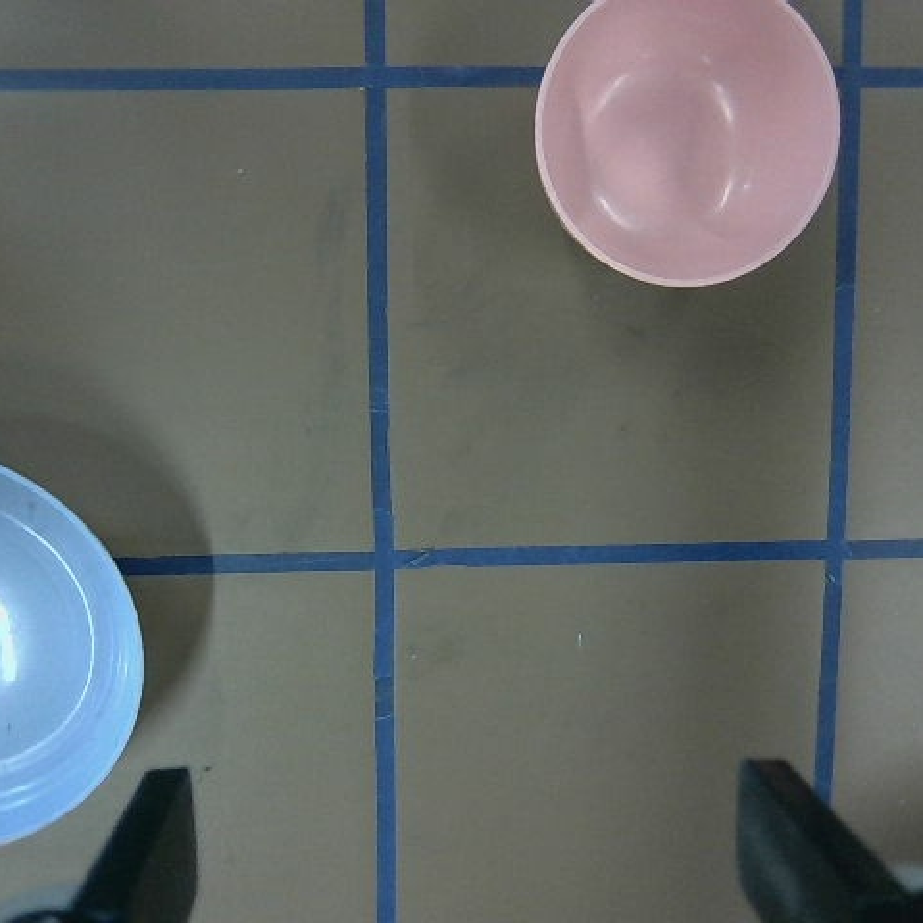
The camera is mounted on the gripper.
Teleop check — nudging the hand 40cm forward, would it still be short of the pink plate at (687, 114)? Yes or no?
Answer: no
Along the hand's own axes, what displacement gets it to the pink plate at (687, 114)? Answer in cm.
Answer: right: 13.2cm; up: 20.3cm; forward: 29.9cm
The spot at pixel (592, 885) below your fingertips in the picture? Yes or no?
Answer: yes
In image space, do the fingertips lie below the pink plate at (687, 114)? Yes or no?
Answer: yes
